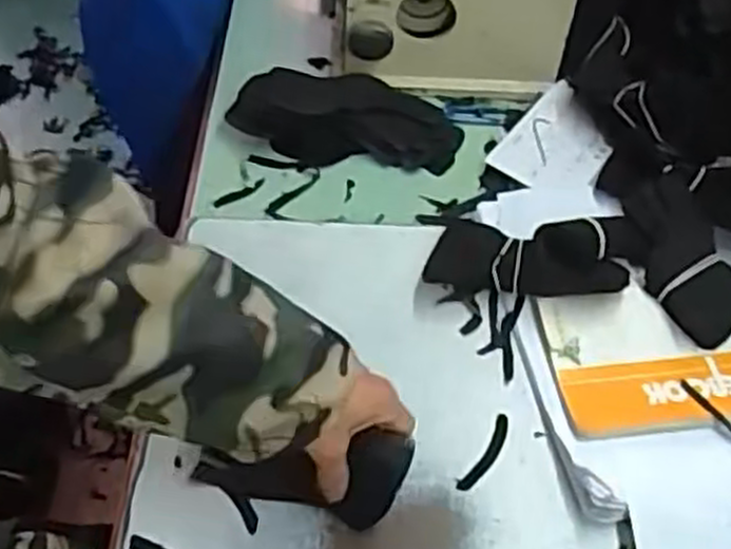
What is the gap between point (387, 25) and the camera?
812 mm

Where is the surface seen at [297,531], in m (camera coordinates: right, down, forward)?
(-0.047, 0.181, 0.587)

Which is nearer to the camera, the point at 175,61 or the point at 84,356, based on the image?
the point at 84,356

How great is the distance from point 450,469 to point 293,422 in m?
0.17

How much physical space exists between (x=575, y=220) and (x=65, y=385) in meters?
0.42

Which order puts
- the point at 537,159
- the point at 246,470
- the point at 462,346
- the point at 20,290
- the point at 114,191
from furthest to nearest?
1. the point at 537,159
2. the point at 462,346
3. the point at 246,470
4. the point at 114,191
5. the point at 20,290

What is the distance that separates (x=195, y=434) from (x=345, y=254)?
0.27 metres

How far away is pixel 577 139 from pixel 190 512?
1.653 feet

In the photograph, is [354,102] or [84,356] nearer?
[84,356]

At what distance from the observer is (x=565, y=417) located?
0.63 metres

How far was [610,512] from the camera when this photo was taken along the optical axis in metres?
0.58

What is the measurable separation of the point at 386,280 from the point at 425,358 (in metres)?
0.08

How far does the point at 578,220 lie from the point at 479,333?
0.13 meters

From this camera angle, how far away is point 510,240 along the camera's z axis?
71.1 centimetres

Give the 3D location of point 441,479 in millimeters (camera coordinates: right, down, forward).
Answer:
(57, 151, 610)

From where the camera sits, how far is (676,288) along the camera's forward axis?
0.68 metres

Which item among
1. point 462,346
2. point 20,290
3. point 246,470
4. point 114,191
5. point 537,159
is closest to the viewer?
point 20,290

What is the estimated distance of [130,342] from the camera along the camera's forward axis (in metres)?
0.45

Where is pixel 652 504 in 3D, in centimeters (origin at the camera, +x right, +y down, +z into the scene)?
(20.5, 16.3, 58.6)

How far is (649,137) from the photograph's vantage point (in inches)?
29.91

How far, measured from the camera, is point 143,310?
447 mm

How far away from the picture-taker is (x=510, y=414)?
642mm
